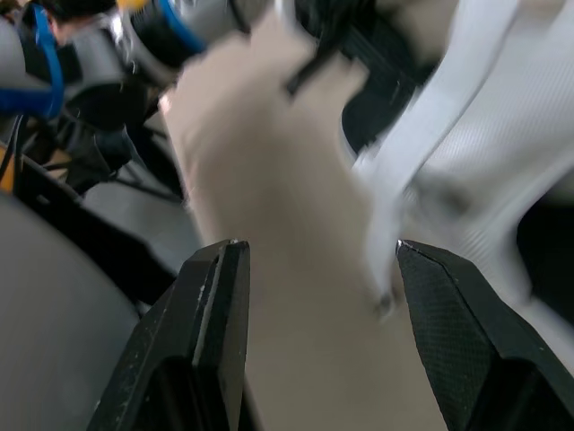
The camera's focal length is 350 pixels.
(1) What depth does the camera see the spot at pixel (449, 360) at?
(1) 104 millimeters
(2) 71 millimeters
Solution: (2)
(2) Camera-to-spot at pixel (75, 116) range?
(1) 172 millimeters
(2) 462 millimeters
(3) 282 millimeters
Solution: (3)
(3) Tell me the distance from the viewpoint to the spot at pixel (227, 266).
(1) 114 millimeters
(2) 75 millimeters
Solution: (2)
